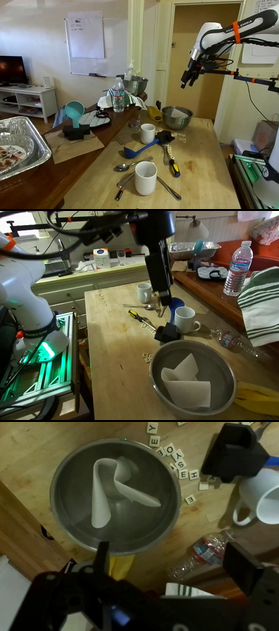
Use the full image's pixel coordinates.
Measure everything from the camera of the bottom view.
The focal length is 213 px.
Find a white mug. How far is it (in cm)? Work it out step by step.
Location: (278, 500)
Endpoints: (268, 469), (270, 524)
Size in the image = √((270 - 268)² + (524 - 469)²) = 55 px
Real size ≈ 10.4 cm
Depth = focal length · real size / size in the image = 213 · 10.4 / 55 = 40.3 cm
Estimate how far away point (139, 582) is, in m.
0.62
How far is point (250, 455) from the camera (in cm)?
36.0
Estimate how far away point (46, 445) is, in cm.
41.2
